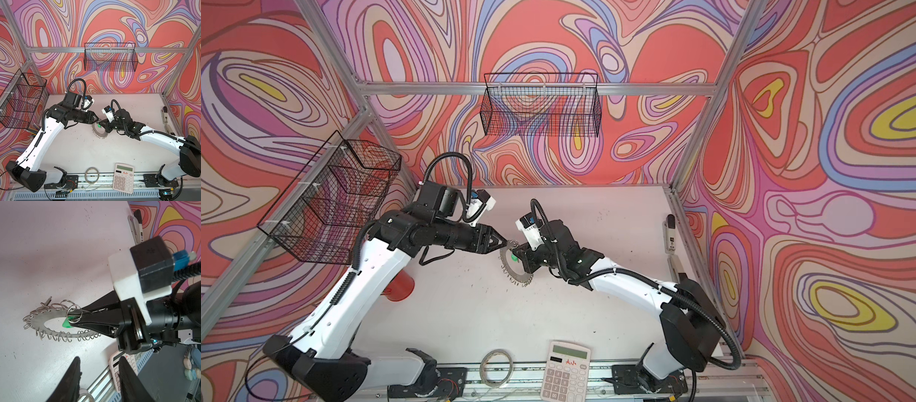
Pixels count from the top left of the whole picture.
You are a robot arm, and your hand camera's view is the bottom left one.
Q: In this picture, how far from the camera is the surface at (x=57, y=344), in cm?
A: 34.5 centimeters
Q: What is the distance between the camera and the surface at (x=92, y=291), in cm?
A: 43.1 centimeters
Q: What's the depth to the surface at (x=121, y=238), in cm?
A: 55.3 centimeters
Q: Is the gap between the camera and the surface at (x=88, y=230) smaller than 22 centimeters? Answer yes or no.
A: No
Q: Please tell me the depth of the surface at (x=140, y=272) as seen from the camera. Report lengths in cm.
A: 8.3 centimeters
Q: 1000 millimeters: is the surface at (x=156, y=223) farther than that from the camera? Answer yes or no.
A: No
